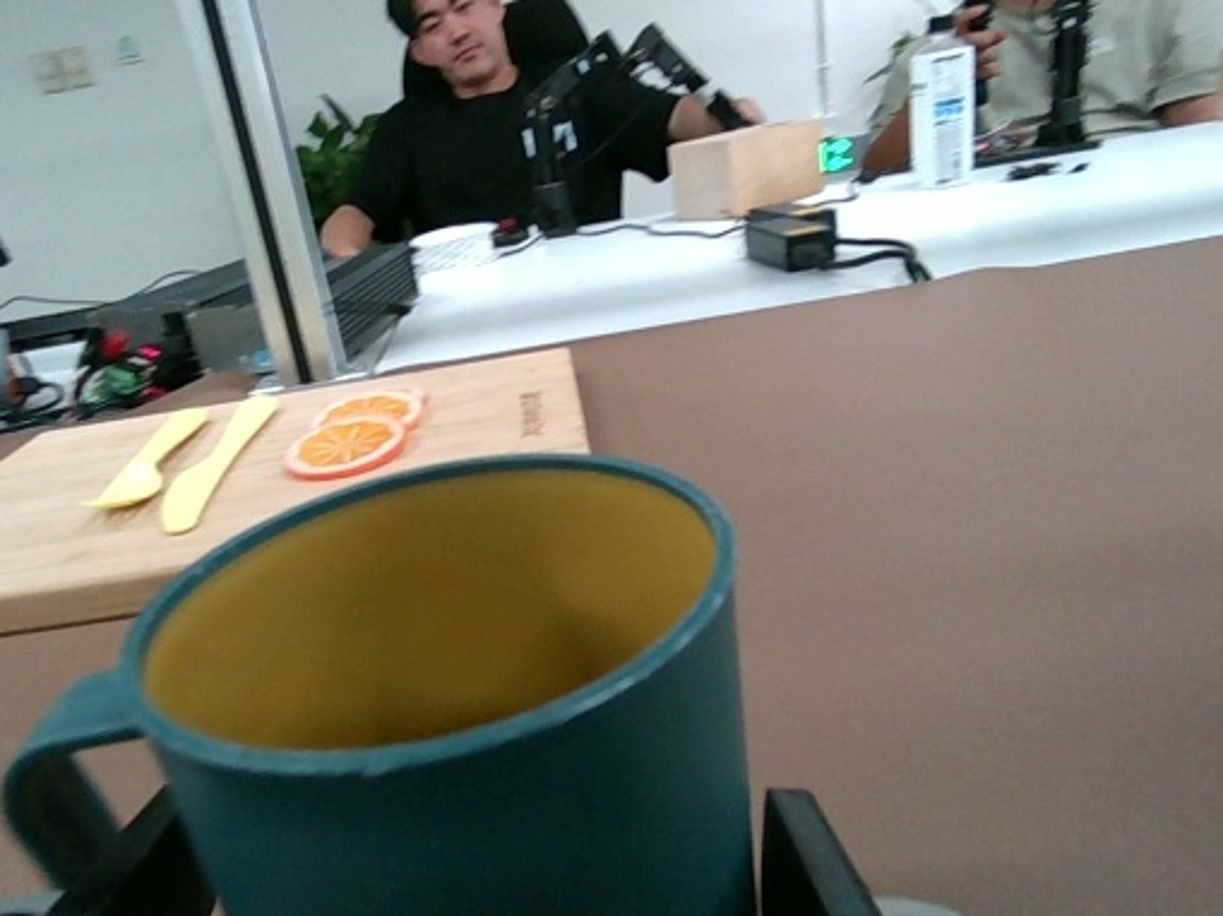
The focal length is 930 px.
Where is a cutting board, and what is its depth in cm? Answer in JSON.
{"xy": [13, 556], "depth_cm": 38.1}
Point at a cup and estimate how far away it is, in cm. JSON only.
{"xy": [433, 705], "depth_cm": 15.5}
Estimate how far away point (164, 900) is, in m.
0.132
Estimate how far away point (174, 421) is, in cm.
51.3
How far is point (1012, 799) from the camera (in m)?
0.198
